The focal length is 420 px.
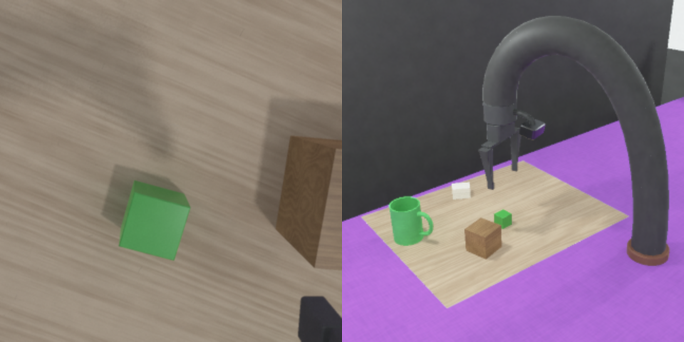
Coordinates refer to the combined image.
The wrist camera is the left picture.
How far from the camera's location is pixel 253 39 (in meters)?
0.238

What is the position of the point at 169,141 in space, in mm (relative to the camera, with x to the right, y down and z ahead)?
(-1, -17, 245)

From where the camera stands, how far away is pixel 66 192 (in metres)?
0.246

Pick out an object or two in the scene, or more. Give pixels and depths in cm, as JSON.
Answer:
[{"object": "cube", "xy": [154, 220], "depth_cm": 22.1}]

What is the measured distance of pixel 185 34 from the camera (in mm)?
235

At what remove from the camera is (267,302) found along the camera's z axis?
26.9 centimetres

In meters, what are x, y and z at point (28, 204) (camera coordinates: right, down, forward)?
(-0.085, 0.020, 0.245)

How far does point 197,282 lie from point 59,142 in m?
0.120

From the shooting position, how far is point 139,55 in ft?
0.770

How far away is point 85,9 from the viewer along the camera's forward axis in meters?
0.228

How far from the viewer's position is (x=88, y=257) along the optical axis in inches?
10.01

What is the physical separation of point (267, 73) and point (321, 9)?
4.5 cm

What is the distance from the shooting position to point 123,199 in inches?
9.81

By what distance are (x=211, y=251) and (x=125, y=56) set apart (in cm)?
12.6
